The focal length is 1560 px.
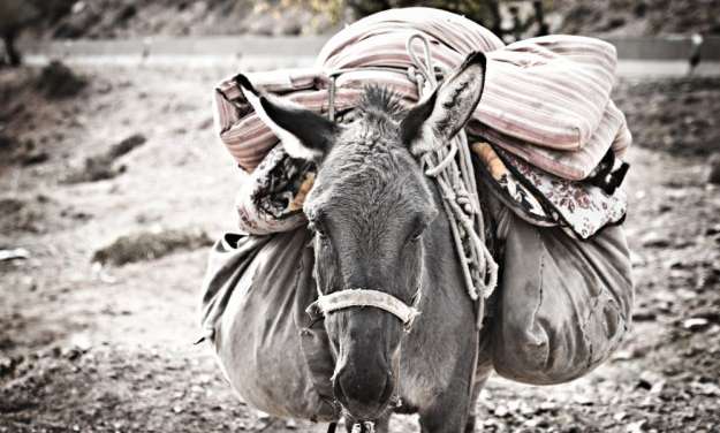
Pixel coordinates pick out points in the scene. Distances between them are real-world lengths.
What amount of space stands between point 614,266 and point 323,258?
2.48 m

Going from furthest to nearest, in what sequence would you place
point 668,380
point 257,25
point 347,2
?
point 257,25, point 347,2, point 668,380

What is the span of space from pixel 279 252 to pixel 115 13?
54.0 metres

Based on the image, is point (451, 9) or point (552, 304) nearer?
point (552, 304)

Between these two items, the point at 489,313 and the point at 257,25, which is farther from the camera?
the point at 257,25

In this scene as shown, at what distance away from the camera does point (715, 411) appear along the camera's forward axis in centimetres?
936

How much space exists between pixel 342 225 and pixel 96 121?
102 feet

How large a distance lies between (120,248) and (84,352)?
5917mm

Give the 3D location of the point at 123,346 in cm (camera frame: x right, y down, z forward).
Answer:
(-186, 102, 1231)

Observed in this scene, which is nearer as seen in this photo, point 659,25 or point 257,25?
point 659,25

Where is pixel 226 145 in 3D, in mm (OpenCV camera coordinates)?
(-565, -299, 6602)

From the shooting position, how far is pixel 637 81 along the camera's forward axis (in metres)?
23.1

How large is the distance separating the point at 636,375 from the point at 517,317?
445cm

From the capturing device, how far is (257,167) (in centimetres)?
643

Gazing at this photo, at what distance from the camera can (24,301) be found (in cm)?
1572

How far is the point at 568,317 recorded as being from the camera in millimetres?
6602

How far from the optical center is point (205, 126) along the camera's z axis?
2858 cm

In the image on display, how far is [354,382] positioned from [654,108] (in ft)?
55.3

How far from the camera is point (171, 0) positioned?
56.2 m

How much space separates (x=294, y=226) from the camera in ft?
20.5

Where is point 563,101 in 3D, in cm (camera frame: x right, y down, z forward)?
(86, -49, 661)

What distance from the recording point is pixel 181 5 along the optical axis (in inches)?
2151

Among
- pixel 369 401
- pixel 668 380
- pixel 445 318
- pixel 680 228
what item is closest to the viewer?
pixel 369 401
